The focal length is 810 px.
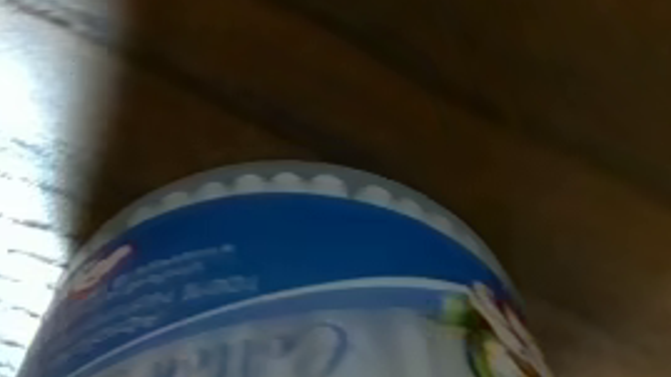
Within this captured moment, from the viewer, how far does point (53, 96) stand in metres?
0.103

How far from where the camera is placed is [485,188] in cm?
11.2

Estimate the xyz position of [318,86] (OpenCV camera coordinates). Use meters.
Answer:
(-0.002, -0.013, 0.104)

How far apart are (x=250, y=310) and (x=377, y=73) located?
0.127 feet

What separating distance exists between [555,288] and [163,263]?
0.198 ft

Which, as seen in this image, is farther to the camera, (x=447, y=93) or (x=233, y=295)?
(x=447, y=93)

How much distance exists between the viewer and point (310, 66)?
0.338 feet

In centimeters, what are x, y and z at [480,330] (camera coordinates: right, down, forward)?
(1.5, 1.5, 8.7)

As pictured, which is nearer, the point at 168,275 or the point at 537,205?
the point at 168,275

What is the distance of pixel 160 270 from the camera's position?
3.46 inches

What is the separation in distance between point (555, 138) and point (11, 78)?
71 mm

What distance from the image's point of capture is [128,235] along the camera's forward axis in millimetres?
101

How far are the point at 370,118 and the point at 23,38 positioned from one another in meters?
0.045

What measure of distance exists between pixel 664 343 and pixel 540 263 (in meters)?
0.026

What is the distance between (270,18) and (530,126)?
0.036m

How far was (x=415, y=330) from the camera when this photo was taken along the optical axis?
80mm

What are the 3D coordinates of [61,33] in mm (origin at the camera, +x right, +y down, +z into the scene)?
(-34, -19, 99)

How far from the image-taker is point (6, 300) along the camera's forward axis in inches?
4.60

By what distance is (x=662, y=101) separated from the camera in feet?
0.354

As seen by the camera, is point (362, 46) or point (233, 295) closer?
point (233, 295)

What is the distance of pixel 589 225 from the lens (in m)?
0.116
